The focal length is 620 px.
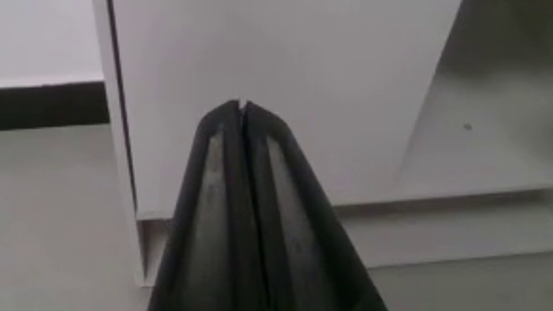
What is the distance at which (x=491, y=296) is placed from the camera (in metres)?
0.643

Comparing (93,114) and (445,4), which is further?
(93,114)

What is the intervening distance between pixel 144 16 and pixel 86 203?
330 mm

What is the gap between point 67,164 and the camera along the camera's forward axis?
0.644m

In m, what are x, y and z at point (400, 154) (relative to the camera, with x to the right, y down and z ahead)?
(0.092, -0.001, 0.496)

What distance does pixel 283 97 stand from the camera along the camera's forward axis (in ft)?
1.378

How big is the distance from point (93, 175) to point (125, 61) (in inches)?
12.02

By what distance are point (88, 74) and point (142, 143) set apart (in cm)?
24.8

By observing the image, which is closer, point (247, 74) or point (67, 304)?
point (247, 74)

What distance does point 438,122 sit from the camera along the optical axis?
596mm

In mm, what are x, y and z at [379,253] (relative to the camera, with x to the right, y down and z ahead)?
(99, 98, 642)

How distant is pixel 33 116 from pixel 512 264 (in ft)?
1.733

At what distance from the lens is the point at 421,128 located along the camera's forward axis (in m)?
0.591

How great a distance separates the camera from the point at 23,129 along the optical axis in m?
0.652

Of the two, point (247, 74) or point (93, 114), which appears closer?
point (247, 74)

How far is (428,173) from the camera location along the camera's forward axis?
1.843ft

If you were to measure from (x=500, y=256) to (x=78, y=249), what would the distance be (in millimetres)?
431

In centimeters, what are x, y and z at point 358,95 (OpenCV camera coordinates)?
(5.3, -4.1, 43.5)

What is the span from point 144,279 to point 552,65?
449mm

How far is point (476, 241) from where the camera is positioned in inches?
26.31

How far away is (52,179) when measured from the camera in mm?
632
